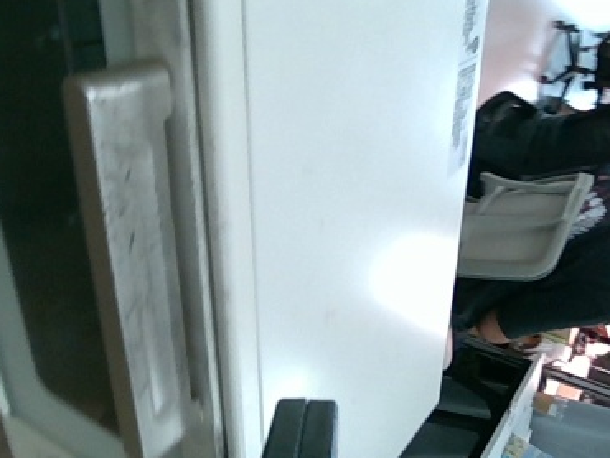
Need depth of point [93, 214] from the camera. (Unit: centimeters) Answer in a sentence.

The distance from the camera to point [93, 214] is 17.6 cm.

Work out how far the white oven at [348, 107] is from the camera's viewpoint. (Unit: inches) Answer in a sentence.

In this image, the depth of the white oven at [348, 107] is roughly 8.8 in.

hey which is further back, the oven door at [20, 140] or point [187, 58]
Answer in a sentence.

Between the oven door at [20, 140] and point [187, 58], the object deeper in the scene is the oven door at [20, 140].

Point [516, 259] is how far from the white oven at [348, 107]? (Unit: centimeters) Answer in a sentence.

The estimated distance from point [516, 259] to the white oven at [348, 107] is 130.7 cm.

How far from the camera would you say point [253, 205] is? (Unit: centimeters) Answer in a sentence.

Point [253, 205] is at a depth of 19.7 cm.

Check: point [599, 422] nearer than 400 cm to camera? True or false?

true

